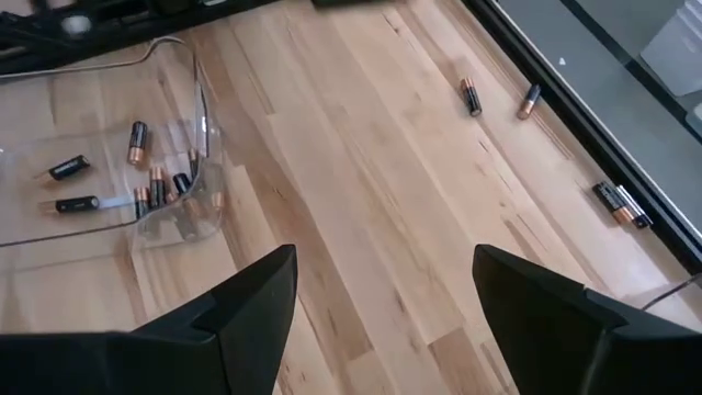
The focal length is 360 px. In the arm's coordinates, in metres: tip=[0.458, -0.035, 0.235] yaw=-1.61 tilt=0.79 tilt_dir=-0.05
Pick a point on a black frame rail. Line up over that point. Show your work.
Black frame rail: at (671, 226)
Where the gripper would land: (367, 327)
Error right in the picture ≈ 0.311 m
Error up in the picture ≈ 0.095 m
Picture right, in the arm's axes = (cos(yaw), sin(yaw)) = (cos(-1.61), sin(-1.61)) = (-0.039, -0.999)
Picture up, in the arm's axes = (-sin(yaw), cos(yaw)) = (0.999, -0.039)
Move = error right · picture right + error up · picture up = 0.311 · (-0.039, -0.999) + 0.095 · (0.999, -0.039) = (0.083, -0.314) m
Target = tip + move = (0.458, -0.035) + (0.083, -0.314) = (0.541, -0.349) m
Length of the move = √(0.083² + (-0.314)²) = 0.325 m
Lined up before the move (within 0.02 m)? 0.325 ≥ 0.02, so no
